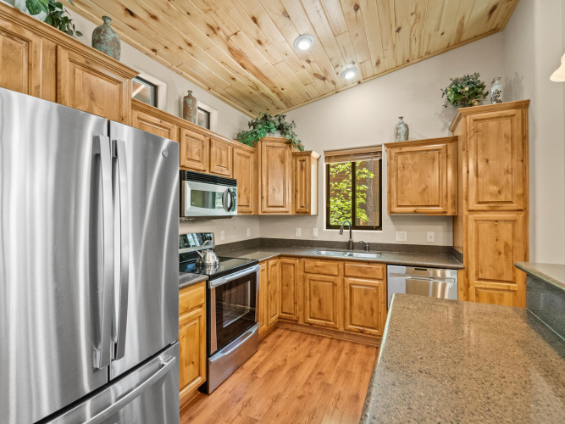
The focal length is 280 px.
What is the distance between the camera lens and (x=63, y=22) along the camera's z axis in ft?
4.58

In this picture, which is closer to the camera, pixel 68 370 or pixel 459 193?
pixel 68 370

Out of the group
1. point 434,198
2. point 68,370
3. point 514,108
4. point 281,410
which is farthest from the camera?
point 434,198

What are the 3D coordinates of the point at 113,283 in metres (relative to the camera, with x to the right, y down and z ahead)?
(-0.72, 0.30, 1.17)

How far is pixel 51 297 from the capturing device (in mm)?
988

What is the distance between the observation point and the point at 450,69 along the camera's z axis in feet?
10.3

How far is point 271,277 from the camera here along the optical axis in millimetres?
3063

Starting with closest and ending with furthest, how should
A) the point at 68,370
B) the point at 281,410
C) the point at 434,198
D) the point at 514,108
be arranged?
the point at 68,370 < the point at 281,410 < the point at 514,108 < the point at 434,198

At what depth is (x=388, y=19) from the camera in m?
2.37

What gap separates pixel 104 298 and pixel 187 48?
211 centimetres

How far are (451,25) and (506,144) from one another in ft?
4.20

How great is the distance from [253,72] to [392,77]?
1710 mm

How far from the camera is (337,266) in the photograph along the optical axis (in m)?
3.00

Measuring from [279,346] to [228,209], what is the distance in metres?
1.50

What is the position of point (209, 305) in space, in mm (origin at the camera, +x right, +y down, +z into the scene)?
(-550, 703, 2082)

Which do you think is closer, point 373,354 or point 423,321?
point 423,321

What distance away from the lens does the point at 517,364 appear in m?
0.86

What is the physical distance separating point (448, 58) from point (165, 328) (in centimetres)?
378

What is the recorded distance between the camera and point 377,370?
2.77ft

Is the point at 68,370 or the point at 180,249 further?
the point at 180,249

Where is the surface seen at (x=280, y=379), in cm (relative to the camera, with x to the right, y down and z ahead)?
(-2, 138, 230)

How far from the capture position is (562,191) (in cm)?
210

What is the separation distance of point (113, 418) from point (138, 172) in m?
1.08
